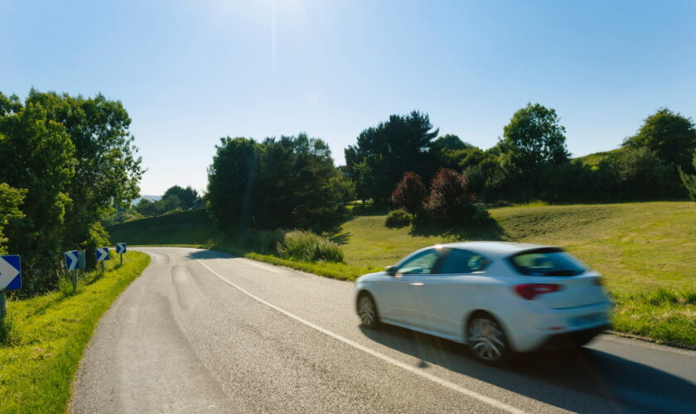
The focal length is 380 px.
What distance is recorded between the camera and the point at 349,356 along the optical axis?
5.49 meters

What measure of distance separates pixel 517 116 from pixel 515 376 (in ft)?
196

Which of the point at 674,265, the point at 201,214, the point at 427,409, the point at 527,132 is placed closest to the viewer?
the point at 427,409

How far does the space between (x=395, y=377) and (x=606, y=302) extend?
2.94m

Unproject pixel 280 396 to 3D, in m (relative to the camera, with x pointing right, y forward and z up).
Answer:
(-0.77, 4.27, -2.15)

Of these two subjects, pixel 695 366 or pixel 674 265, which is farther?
pixel 674 265

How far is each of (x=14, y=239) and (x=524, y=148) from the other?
5670 cm

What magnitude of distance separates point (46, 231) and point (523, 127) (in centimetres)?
5645

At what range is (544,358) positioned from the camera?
5.07 meters

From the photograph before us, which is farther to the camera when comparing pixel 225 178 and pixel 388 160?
pixel 388 160

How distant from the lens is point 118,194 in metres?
33.5

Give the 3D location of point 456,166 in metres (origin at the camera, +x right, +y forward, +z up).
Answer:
(17.75, 61.66, 6.59)

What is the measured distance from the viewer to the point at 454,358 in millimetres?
5172

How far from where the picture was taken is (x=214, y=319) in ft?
27.8

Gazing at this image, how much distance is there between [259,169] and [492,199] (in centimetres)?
3060

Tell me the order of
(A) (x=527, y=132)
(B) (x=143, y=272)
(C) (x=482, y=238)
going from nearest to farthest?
(B) (x=143, y=272) → (C) (x=482, y=238) → (A) (x=527, y=132)

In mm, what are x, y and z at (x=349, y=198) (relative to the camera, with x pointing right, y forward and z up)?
(209, 63094, 1461)

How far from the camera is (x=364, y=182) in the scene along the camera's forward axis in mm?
61812

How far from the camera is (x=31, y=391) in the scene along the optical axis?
15.9 ft

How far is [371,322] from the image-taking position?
23.0 ft

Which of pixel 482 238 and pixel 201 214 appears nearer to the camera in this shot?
pixel 482 238

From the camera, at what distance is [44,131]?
20484mm

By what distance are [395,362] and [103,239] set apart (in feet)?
105
